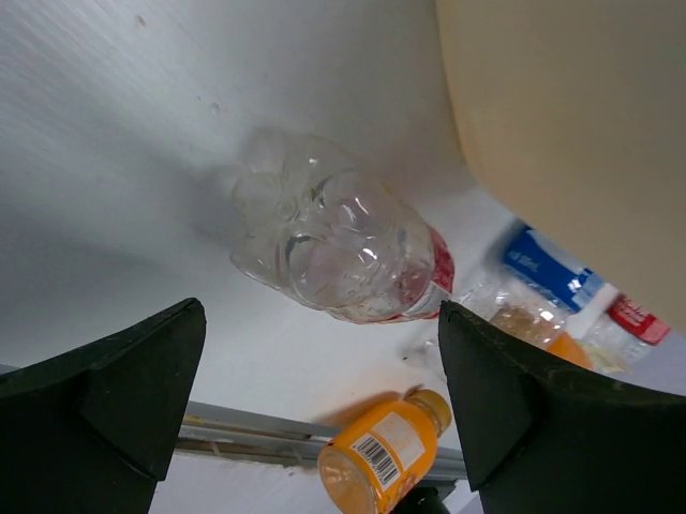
How much more distant from the viewpoint is the spot at pixel (225, 228) than the spot at pixel (200, 315)?
0.03 meters.
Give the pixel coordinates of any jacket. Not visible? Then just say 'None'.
None
Does the spot at pixel (553, 347) appear deeper in the image than the spot at pixel (62, 257)? Reply YES or NO.
YES.
